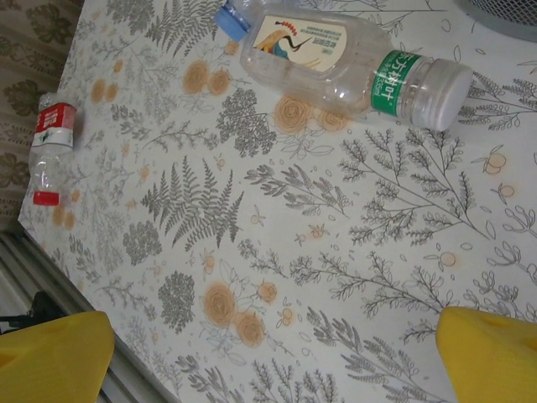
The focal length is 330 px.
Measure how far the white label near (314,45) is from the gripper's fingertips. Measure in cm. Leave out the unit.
19.3
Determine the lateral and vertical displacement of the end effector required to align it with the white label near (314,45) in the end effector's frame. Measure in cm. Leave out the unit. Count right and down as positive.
3.0, -7.4
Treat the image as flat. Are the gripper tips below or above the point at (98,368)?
above
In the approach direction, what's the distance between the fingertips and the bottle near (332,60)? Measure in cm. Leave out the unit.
16.2
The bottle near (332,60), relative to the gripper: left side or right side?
right
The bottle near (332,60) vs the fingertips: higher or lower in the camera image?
higher
